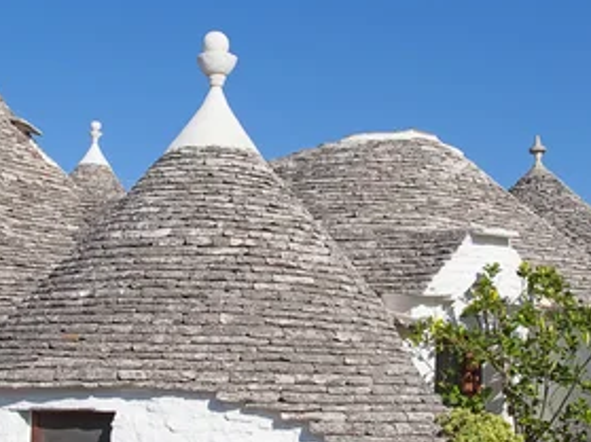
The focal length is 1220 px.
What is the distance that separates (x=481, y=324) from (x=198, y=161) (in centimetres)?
399

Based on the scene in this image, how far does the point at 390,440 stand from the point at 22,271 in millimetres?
5643

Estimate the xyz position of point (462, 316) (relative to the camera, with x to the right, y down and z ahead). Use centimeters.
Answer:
(183, 104, 1330)

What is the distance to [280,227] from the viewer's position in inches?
424

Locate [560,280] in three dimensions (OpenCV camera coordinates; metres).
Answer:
(2.70, 0.61, 12.46)

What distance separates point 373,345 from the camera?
9.98 m

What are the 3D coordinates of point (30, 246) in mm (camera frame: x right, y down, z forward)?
(-2987, 287, 13664)

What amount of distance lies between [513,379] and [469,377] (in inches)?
18.9

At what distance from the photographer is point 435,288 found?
13.3 meters

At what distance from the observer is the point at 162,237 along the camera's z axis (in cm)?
1049

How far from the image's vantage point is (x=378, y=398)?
942 cm

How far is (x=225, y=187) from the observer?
1096 centimetres

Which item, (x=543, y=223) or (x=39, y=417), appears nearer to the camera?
(x=39, y=417)

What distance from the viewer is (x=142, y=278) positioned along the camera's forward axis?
398 inches

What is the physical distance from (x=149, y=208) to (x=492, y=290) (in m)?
3.99

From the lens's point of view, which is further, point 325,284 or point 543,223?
point 543,223

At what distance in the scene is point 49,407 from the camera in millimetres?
9314

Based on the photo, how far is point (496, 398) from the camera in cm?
1308

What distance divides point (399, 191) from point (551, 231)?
7.43ft

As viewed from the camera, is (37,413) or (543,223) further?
(543,223)

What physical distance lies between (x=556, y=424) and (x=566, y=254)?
3.49 metres
